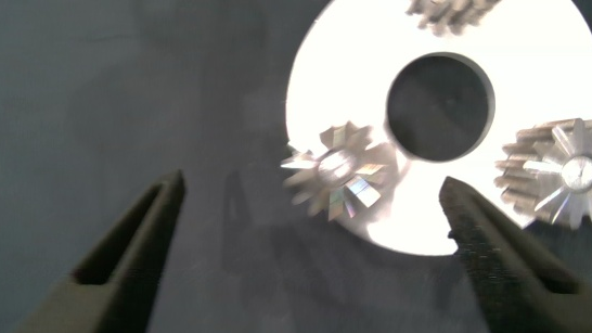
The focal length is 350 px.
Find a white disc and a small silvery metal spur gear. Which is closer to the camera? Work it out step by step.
White disc: pixel (529, 52), depth ≈ 15.2 cm
Small silvery metal spur gear: pixel (566, 166), depth ≈ 13.0 cm
Comparison: 13.0 < 15.2
Closer: small silvery metal spur gear
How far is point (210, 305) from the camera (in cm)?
19.6
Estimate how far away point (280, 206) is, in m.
0.183
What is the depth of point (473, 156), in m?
0.161
